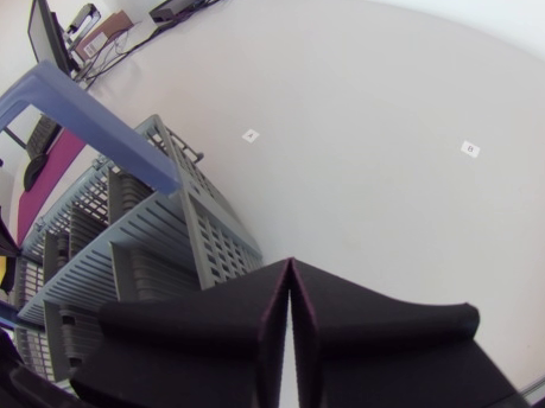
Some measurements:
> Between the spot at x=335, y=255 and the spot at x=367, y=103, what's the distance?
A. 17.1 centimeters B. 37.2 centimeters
A.
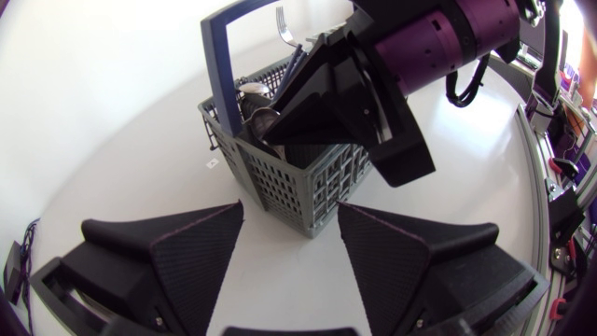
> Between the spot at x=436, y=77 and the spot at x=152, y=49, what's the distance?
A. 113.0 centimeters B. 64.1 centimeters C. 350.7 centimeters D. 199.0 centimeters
B.
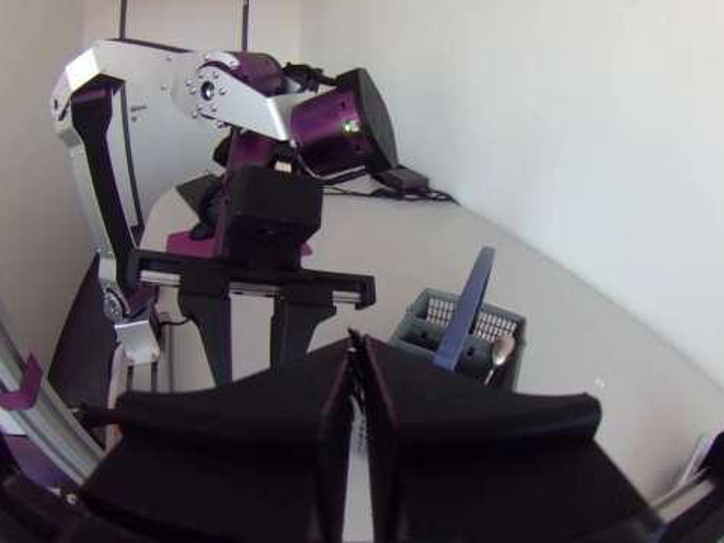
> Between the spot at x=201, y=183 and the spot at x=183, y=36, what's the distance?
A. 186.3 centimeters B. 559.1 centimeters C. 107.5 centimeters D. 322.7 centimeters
A.
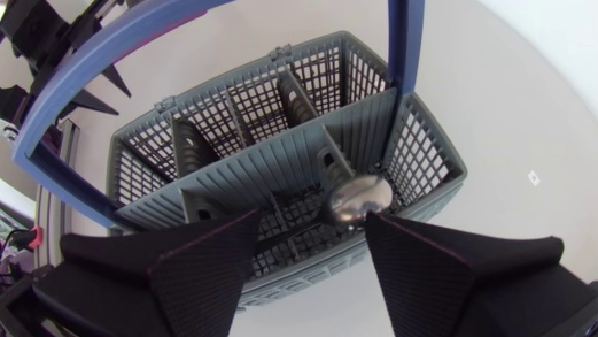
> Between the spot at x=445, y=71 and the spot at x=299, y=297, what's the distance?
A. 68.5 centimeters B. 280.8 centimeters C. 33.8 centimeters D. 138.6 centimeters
C.
